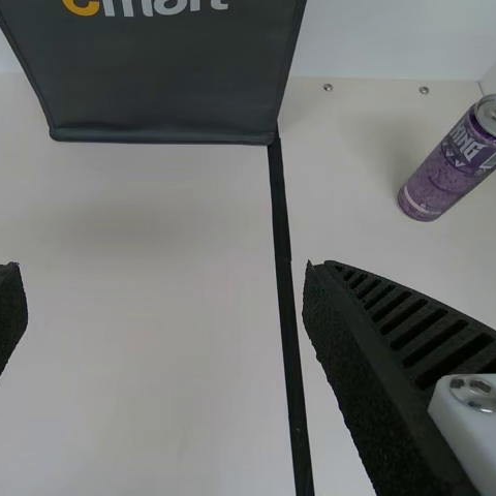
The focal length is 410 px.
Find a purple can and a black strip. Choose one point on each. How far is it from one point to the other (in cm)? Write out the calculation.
Purple can: at (488, 134), depth ≈ 36.2 cm
Black strip: at (302, 464), depth ≈ 38.1 cm
Gap in the image plane ≈ 34.7 cm
Depth gap = 38.1 - 36.2 = 1.9 cm
Distance = √(gap in the image plane² + depth gap²) = √(34.7² + 1.9²) = 34.8 cm
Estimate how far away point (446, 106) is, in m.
0.573
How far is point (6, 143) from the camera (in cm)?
53.6
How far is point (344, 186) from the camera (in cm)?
51.4
